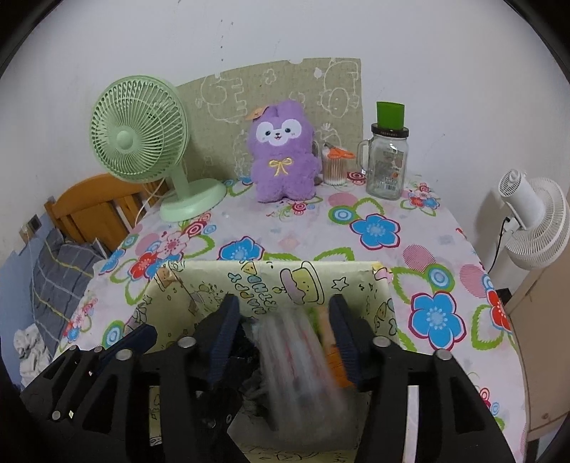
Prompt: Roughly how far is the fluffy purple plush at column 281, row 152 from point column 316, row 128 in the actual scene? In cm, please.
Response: 14.2 centimeters

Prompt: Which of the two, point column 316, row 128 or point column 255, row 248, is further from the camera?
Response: point column 316, row 128

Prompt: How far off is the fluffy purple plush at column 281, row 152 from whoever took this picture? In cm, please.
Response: 38.4 centimeters

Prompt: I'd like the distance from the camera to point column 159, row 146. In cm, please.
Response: 29.9 centimeters

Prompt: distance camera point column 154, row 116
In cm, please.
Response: 26.1 centimeters

